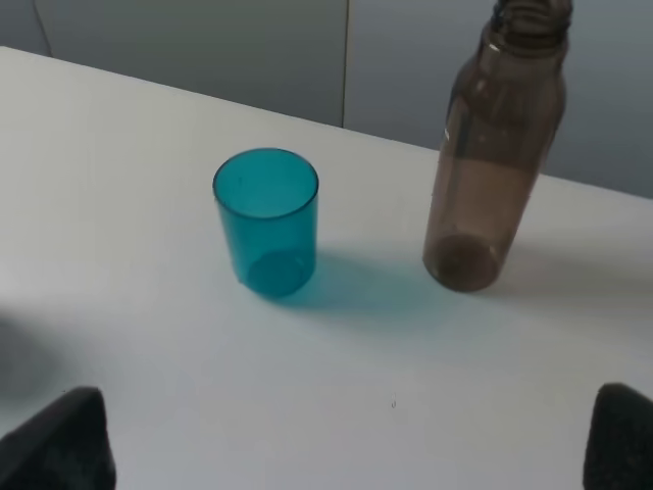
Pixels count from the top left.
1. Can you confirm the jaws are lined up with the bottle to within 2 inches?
nope
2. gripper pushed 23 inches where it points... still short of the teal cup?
nope
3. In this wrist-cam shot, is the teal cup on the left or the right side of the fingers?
Left, that's it.
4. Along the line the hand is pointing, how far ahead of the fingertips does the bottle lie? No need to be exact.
Something like 10 inches.
